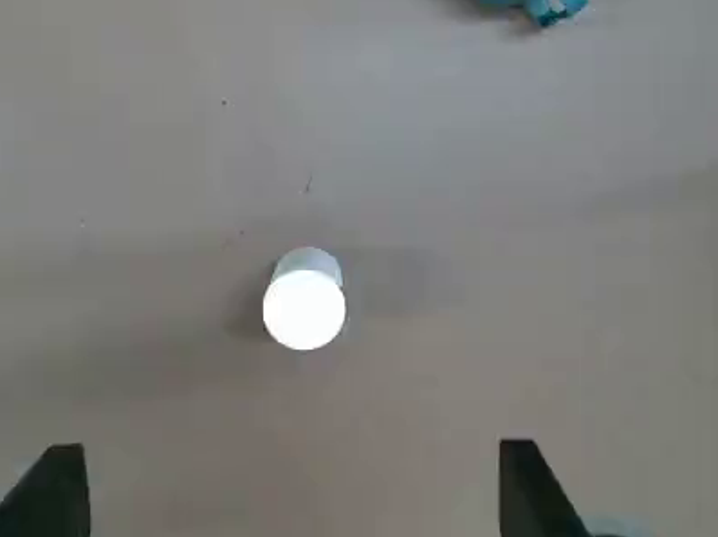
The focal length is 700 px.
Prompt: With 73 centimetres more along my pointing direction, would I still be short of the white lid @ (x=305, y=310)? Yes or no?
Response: no

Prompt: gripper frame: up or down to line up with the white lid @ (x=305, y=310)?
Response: down

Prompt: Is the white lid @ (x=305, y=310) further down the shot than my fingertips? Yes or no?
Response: no

